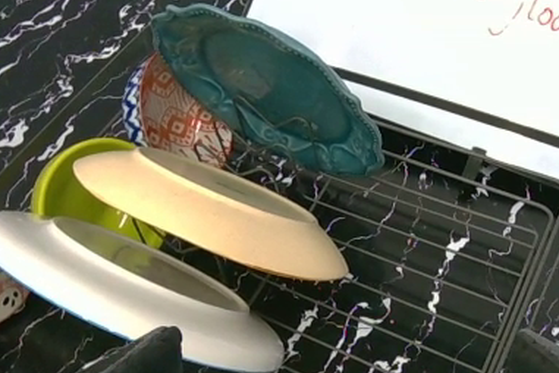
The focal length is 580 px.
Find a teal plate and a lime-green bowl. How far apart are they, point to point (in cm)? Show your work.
Teal plate: pixel (248, 72), depth ≈ 46.5 cm
Lime-green bowl: pixel (60, 194), depth ≈ 42.5 cm
Offset in the image plane ≈ 16.9 cm
Depth offset = 46.5 - 42.5 = 4.0 cm
Distance = sqrt(offset in the image plane^2 + depth offset^2) = sqrt(16.9^2 + 4.0^2) = 17.4 cm
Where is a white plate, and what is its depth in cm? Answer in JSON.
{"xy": [96, 273], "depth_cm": 29.4}
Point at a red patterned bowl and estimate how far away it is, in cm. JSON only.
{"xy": [181, 127], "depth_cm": 52.3}
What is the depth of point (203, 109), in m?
0.54
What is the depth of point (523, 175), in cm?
51.8
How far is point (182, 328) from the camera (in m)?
0.30
